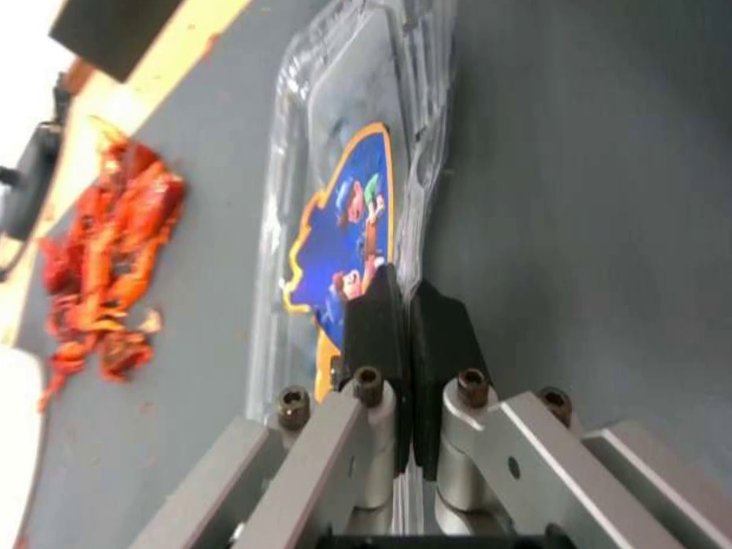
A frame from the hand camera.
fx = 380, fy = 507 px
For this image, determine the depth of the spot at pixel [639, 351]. 0.114 m
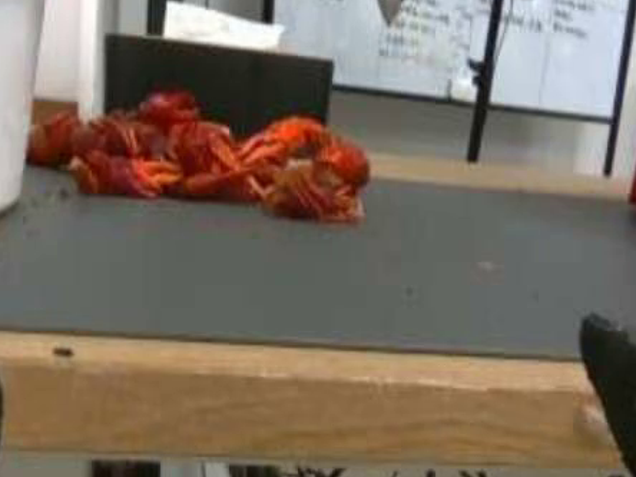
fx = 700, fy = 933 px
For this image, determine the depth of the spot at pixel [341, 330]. 0.243 m
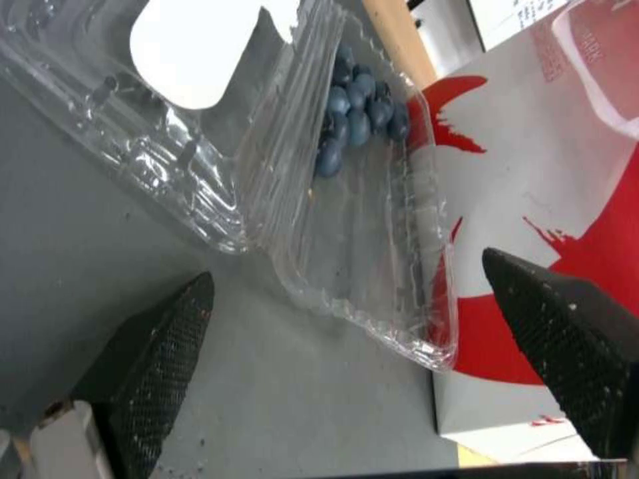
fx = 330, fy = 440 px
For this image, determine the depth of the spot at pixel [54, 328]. 0.083 m
